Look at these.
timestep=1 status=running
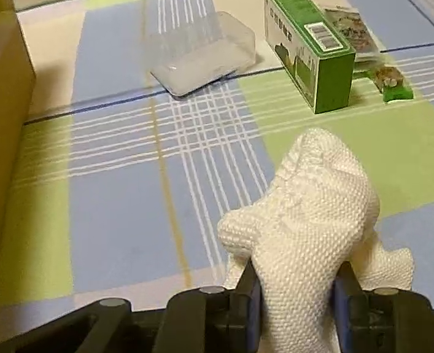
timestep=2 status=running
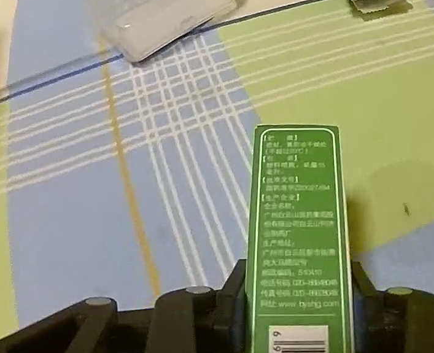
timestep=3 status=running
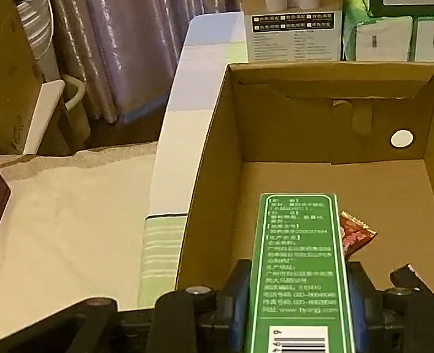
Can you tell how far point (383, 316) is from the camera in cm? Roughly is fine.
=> 10
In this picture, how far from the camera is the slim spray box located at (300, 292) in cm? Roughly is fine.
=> 12
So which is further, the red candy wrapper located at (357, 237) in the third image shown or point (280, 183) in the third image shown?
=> point (280, 183) in the third image shown
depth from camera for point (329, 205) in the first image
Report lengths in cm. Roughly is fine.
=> 15
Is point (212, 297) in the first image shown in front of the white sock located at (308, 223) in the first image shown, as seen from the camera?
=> Yes.
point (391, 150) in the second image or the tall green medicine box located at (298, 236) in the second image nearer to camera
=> tall green medicine box located at (298, 236) in the second image
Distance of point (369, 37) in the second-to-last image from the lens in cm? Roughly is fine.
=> 27
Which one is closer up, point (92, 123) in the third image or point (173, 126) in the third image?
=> point (173, 126) in the third image
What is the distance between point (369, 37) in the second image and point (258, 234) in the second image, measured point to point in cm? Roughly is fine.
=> 19
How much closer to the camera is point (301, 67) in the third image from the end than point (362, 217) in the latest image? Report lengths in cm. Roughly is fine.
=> 9
